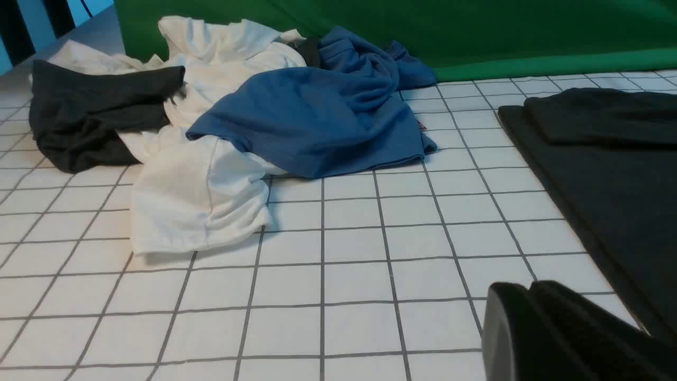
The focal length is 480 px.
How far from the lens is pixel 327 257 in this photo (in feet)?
1.171

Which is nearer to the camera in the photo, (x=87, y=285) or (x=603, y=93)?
(x=87, y=285)

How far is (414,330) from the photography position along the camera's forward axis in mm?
296

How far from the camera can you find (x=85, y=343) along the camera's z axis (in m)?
0.301

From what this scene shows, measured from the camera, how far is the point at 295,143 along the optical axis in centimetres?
42.2

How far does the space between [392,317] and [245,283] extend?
0.107 m

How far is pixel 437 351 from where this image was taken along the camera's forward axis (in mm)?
283

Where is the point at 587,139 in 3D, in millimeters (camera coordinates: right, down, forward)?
(242, -56, 469)

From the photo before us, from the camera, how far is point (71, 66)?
0.587 metres

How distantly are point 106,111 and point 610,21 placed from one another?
595mm

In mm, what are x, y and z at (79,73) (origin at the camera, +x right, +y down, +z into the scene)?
(-285, -135, 527)

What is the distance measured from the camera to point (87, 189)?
456 millimetres

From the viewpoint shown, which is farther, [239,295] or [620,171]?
[620,171]

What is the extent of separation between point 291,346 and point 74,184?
30.4 cm

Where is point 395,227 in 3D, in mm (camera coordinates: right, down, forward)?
(45, 25, 384)

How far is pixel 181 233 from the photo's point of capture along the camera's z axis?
0.365 meters

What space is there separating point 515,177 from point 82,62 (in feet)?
1.718

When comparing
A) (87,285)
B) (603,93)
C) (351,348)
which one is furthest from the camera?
(603,93)

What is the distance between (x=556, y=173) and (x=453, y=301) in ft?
0.636

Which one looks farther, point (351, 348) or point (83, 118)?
point (83, 118)

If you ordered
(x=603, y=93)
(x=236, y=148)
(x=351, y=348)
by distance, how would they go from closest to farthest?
(x=351, y=348) → (x=236, y=148) → (x=603, y=93)

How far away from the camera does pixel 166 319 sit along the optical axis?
31.3 centimetres

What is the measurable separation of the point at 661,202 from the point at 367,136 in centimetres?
25.0
